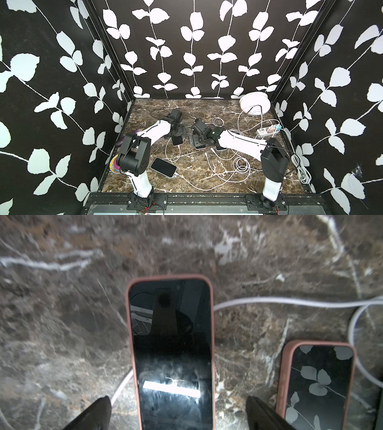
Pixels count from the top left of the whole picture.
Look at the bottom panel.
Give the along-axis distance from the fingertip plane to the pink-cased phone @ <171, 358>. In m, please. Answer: Roughly 0.041 m.
